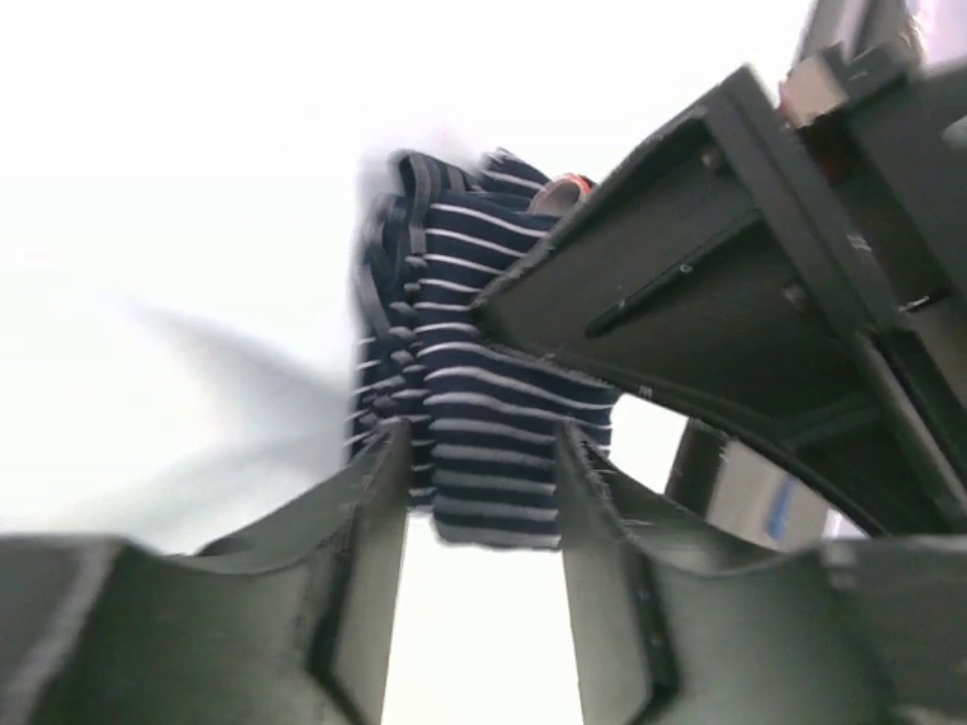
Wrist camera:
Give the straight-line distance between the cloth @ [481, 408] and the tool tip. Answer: The fingertips are 7 millimeters from the cloth @ [481, 408].
